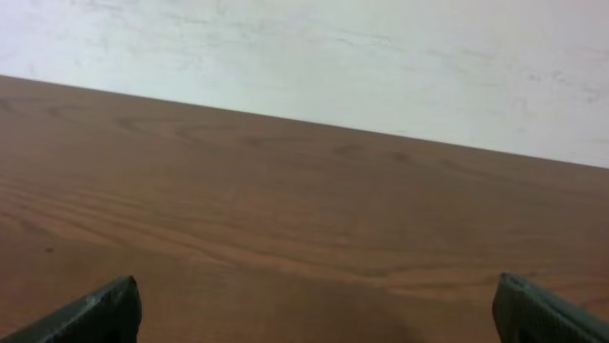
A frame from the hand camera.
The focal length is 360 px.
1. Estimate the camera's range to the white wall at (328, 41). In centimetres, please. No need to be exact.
54 cm
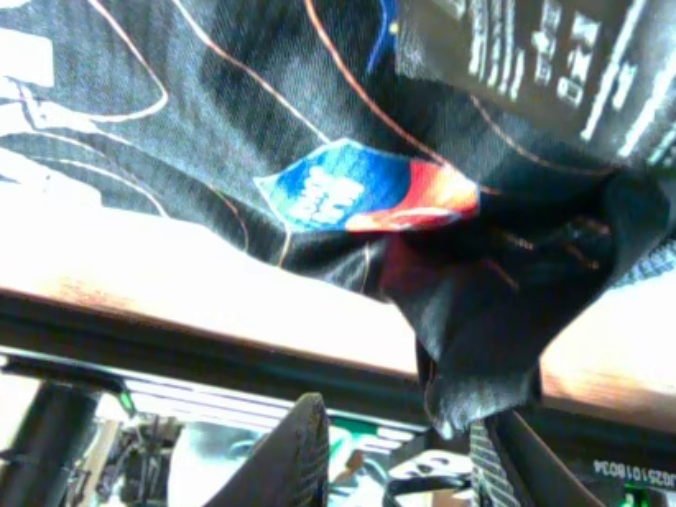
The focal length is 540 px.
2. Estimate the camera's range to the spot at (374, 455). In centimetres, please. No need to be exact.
27 cm
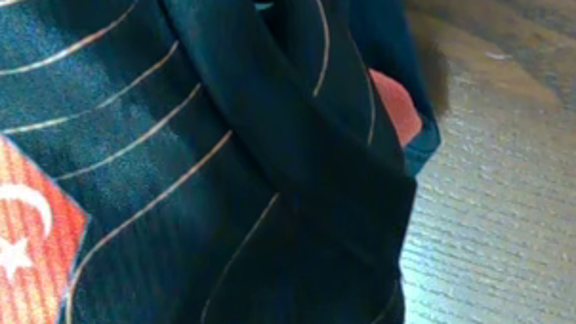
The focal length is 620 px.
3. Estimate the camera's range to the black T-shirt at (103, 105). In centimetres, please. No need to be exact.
11 cm
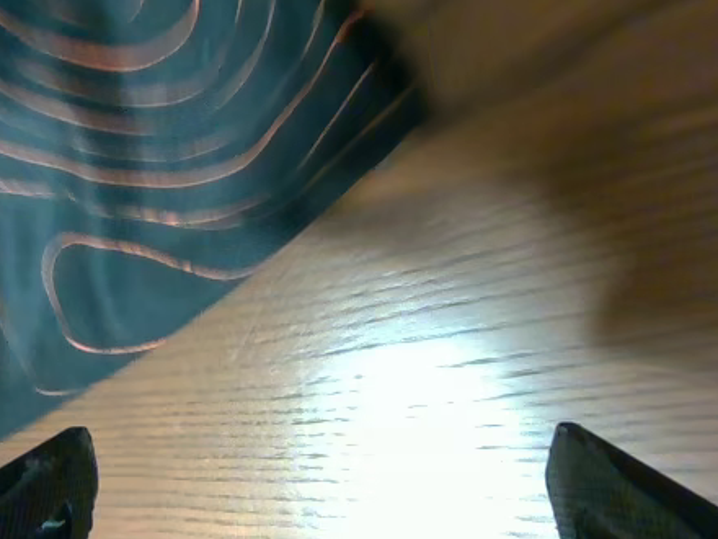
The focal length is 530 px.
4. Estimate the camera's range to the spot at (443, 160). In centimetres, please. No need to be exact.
12 cm
